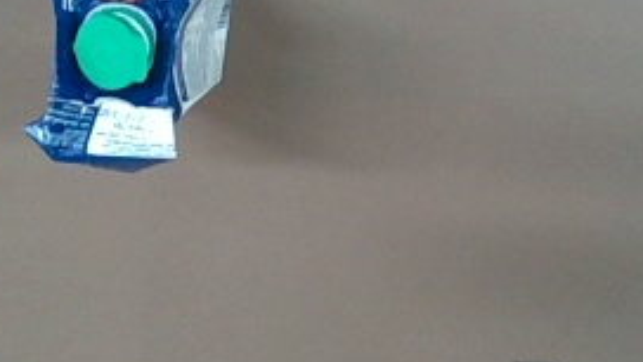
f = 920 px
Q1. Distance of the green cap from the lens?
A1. 35.8 centimeters

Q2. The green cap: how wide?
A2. 3.2 centimeters

